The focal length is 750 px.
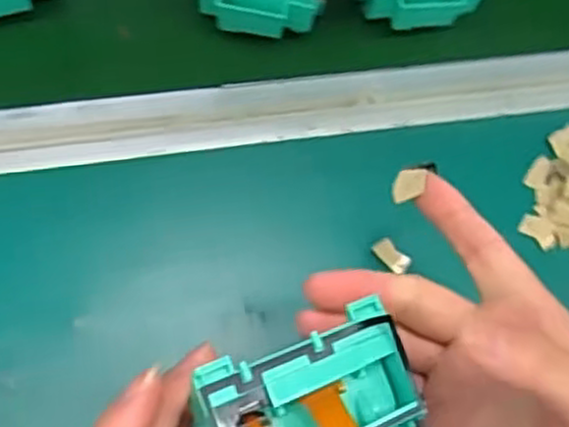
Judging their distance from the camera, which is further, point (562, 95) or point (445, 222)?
point (562, 95)

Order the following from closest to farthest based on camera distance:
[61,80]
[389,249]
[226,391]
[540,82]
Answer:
[226,391], [389,249], [540,82], [61,80]

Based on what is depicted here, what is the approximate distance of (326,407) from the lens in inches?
9.65

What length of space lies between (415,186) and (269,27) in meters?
0.138

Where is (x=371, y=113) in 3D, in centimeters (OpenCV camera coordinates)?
(4.8, -5.5, 41.5)

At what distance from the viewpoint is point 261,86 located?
1.365ft

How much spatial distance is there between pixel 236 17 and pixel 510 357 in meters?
0.240

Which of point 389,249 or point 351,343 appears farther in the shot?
point 389,249

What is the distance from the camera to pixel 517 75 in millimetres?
427

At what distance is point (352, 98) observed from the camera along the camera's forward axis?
0.414 m

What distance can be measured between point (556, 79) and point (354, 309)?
243 mm

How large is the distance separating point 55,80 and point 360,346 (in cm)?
30.9

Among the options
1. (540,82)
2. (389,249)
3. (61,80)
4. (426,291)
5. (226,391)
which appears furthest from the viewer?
(61,80)

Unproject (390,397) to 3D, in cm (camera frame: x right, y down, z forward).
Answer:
(3.8, 6.6, 26.9)

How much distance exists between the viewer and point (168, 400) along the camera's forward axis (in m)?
0.239

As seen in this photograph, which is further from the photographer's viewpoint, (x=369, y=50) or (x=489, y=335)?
(x=369, y=50)

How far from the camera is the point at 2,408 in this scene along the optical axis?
1.138 ft

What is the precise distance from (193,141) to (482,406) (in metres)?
0.200

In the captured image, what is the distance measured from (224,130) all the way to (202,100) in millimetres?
21

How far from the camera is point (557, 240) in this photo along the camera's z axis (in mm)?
406

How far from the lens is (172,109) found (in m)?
0.408

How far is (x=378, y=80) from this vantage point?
1.384 ft

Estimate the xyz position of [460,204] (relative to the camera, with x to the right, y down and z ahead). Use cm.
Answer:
(7.4, -0.4, 31.8)
